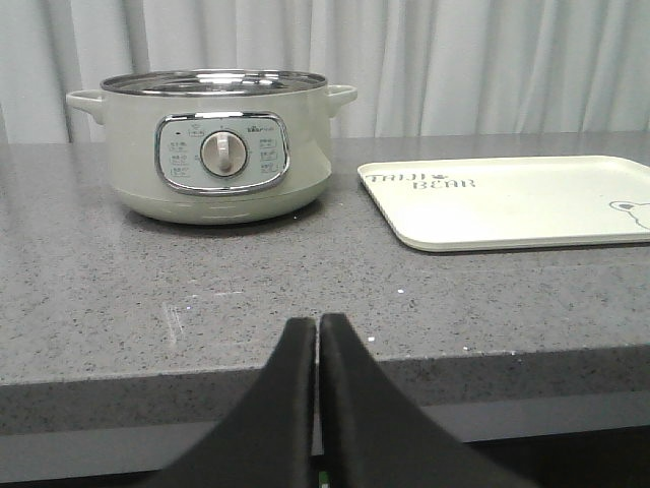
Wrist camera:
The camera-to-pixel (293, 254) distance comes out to forty-five centimetres.
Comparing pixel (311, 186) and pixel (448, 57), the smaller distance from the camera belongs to pixel (311, 186).
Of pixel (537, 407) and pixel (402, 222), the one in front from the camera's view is pixel (537, 407).
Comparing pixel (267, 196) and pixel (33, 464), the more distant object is pixel (267, 196).
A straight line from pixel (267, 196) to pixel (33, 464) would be twenty-seven centimetres long.
